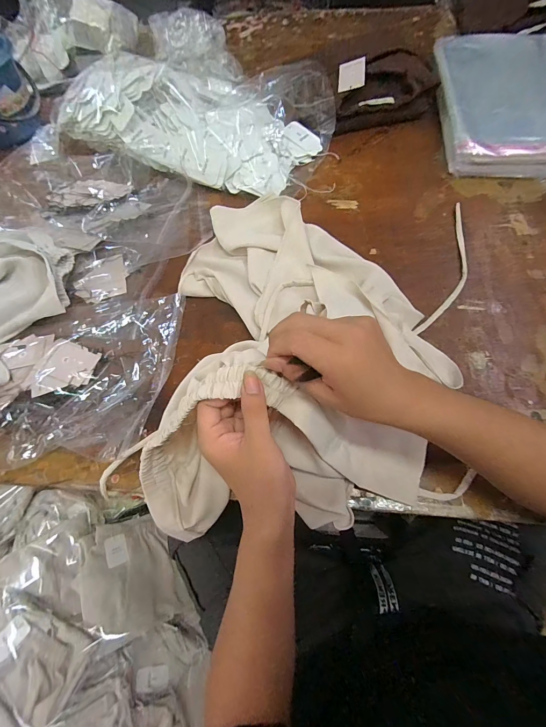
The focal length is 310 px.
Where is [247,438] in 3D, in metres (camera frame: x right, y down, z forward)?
(-0.021, 0.061, 0.248)

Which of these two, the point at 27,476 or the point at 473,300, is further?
the point at 473,300

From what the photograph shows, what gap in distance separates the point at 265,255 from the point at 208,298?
114 millimetres

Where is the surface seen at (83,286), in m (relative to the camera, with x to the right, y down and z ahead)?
(-0.306, -0.124, 0.497)

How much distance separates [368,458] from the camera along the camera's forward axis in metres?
0.345

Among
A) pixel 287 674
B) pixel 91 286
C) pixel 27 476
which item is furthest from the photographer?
pixel 91 286

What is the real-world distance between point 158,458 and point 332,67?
2.667 ft

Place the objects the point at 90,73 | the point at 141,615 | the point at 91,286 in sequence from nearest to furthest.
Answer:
the point at 91,286 < the point at 90,73 < the point at 141,615

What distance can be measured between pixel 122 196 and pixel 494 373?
67.1 centimetres

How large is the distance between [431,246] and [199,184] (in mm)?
426

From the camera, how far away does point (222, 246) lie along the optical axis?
50.1cm

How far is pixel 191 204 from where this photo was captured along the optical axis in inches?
21.29

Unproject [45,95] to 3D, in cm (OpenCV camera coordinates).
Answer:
(-56.3, -66.6, 76.3)

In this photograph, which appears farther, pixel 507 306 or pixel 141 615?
pixel 141 615

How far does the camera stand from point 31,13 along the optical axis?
0.710m

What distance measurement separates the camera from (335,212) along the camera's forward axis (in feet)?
1.741

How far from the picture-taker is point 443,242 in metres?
0.489

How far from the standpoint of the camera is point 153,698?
68.5 centimetres

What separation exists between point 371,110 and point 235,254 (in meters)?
0.413

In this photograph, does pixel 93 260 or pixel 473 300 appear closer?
pixel 473 300

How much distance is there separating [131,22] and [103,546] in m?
1.297

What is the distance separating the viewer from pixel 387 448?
354 mm

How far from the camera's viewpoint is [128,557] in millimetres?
794
